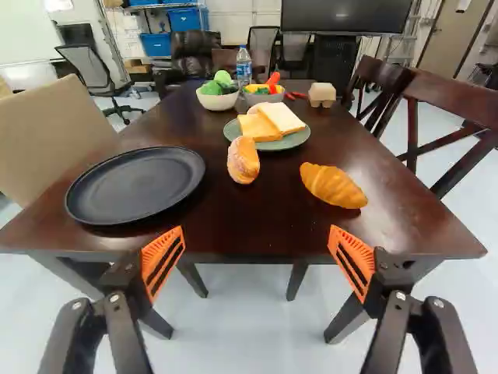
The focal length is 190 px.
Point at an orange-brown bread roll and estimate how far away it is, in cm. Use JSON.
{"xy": [243, 160], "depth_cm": 35.5}
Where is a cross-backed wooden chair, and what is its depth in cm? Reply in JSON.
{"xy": [445, 87], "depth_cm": 52.7}
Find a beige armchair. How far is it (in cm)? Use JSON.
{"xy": [54, 132], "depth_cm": 62.3}
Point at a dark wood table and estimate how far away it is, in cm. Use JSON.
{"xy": [257, 234], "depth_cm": 29.4}
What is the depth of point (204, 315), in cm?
82.4
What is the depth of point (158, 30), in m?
3.216
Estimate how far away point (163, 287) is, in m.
0.914
